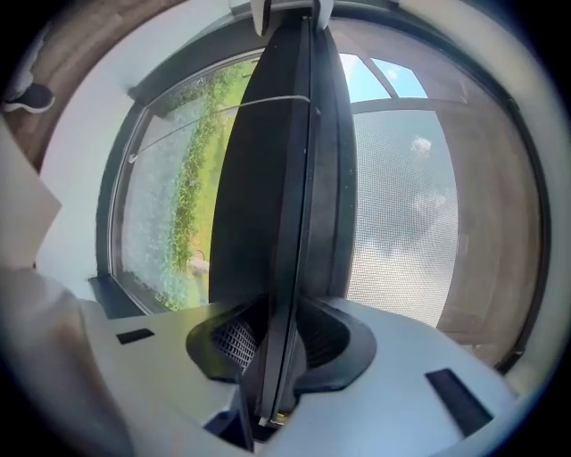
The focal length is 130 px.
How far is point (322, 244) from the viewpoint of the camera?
105mm

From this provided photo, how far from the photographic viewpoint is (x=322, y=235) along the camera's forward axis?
0.105m

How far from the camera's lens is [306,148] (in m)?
0.103

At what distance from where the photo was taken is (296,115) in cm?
10.5

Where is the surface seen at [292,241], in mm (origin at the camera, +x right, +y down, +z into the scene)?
(6, 11, 100)

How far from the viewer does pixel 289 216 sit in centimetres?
10.2

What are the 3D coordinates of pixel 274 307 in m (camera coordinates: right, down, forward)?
(-0.008, 0.065, 0.099)

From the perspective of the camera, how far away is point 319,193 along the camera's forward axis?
107 millimetres

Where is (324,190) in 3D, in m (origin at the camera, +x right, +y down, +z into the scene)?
(0.033, -0.030, 0.107)

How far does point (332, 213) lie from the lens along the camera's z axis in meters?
0.106

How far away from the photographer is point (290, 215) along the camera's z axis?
10.2 centimetres

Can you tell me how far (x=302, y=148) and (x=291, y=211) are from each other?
5.4 centimetres

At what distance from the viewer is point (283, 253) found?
100 millimetres

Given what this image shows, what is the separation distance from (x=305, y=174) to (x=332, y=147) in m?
0.040
